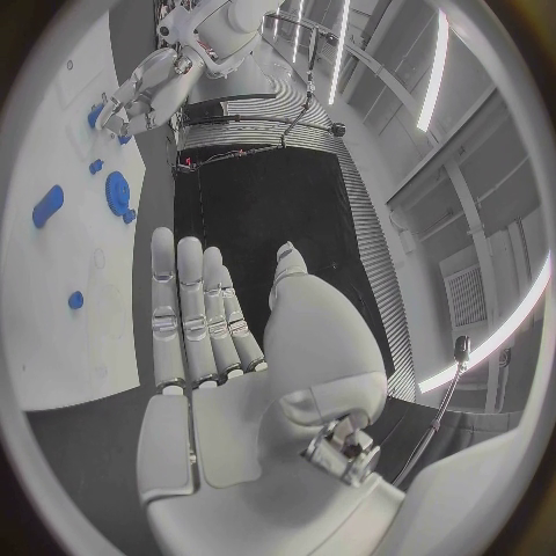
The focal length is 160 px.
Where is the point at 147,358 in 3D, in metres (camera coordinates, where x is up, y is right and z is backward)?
(-0.127, -0.246, -0.233)

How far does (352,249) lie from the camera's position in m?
1.228

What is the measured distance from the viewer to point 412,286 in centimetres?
147.6

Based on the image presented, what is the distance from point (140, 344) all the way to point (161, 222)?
32.4 centimetres

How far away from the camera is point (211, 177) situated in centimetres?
88.0

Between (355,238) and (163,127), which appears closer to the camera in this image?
(163,127)

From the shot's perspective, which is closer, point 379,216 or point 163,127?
point 163,127

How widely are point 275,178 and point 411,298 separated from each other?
1.859 m

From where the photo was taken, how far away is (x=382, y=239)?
1429 mm

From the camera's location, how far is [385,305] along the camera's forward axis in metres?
1.271

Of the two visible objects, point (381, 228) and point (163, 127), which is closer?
point (163, 127)

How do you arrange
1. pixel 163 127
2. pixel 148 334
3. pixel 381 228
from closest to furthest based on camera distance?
pixel 148 334 → pixel 163 127 → pixel 381 228

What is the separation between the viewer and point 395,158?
178.9 centimetres

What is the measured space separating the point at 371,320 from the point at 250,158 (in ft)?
4.596

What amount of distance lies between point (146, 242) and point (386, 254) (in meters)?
1.879

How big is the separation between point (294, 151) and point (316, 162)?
21.0cm

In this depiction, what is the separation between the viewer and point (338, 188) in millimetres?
1239

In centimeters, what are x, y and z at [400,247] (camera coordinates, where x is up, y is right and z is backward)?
(29.5, 155.0, -152.0)

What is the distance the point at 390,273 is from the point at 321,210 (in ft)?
3.210

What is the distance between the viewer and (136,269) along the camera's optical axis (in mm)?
242

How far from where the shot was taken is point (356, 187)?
1.448 metres

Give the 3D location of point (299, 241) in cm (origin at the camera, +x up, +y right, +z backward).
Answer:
(19.8, 18.2, -105.5)

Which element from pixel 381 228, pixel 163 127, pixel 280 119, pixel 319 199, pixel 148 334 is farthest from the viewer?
pixel 381 228
